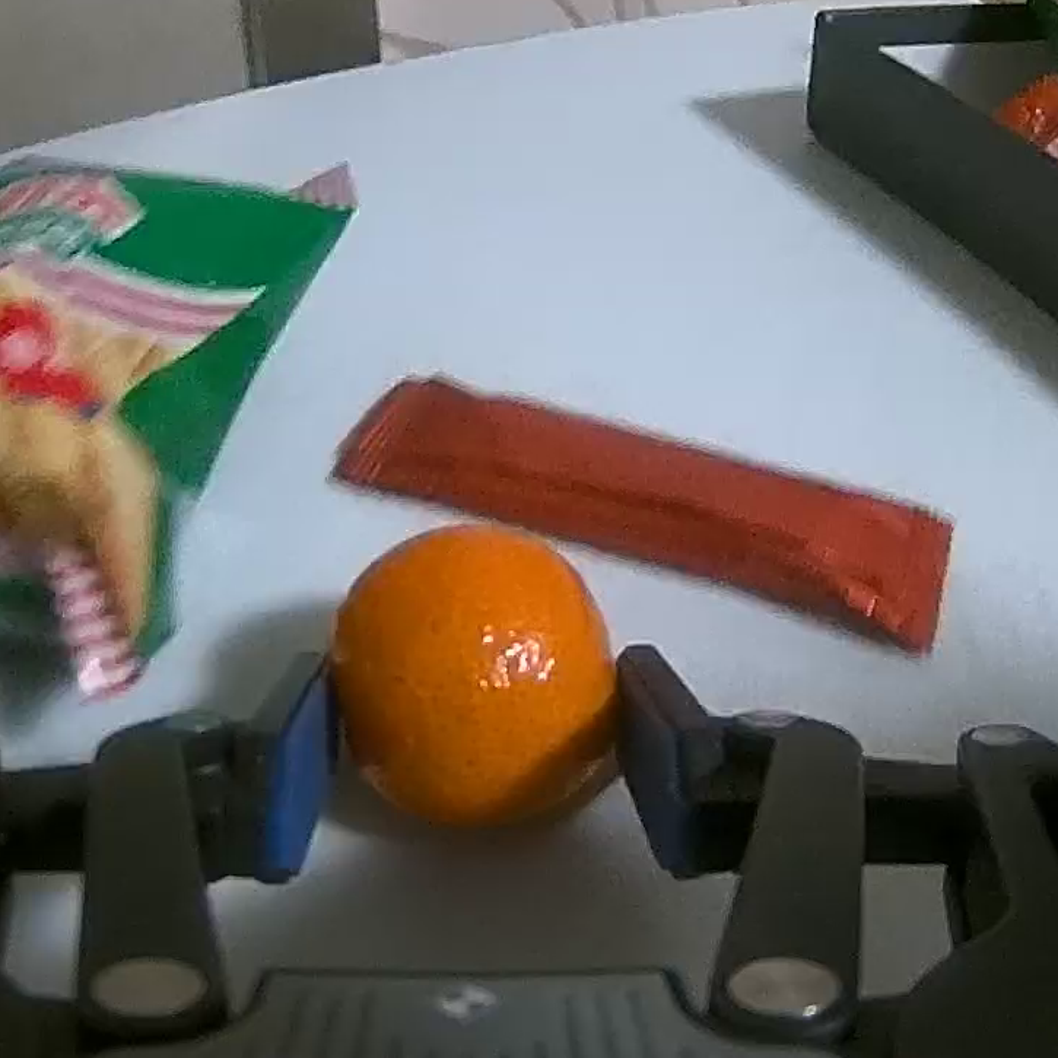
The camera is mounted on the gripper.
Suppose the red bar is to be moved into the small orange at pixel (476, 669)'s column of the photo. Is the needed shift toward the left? Yes.
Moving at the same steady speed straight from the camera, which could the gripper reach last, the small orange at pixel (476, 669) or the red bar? The red bar.
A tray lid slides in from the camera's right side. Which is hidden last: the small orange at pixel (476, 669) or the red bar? The small orange.
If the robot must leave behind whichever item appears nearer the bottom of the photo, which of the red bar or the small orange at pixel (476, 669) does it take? The red bar.
